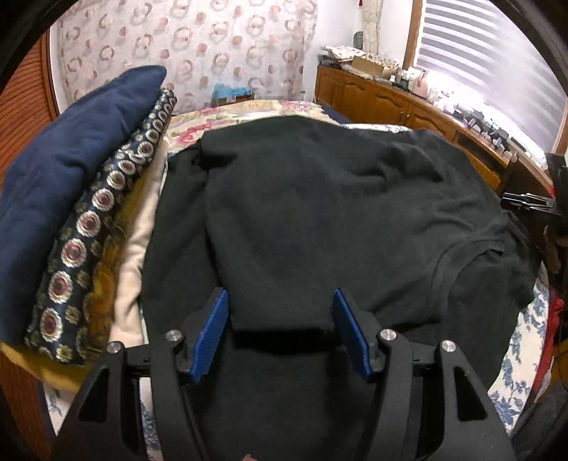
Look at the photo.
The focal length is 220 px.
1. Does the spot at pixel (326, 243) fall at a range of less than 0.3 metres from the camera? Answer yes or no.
Yes
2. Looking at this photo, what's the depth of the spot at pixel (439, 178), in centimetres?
23.4 centimetres
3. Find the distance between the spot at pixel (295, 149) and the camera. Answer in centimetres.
19.6 centimetres
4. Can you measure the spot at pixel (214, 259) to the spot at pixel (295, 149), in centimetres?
12.6 centimetres
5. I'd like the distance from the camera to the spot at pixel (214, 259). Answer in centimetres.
14.2 centimetres
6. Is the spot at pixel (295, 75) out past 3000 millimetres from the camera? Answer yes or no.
No
